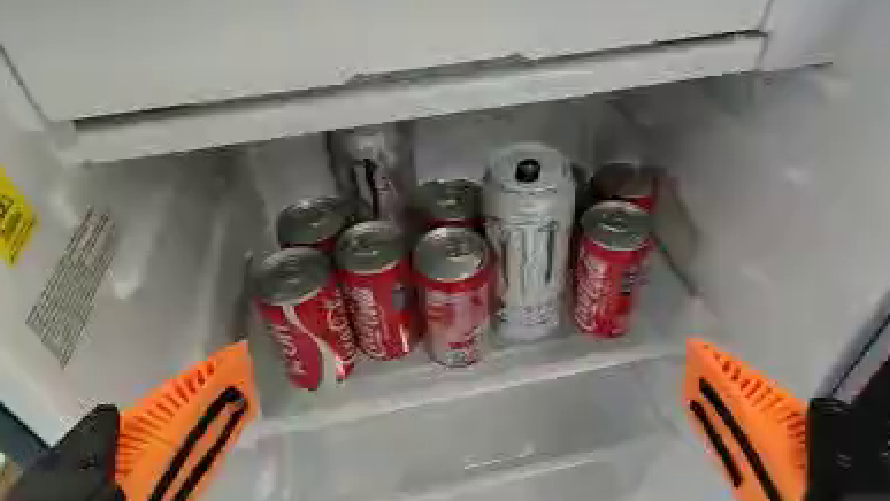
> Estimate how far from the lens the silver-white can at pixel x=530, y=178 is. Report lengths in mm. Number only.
372
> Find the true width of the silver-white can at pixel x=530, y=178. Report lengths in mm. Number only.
58
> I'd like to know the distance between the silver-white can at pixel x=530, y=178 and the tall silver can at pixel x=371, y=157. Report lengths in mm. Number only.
135
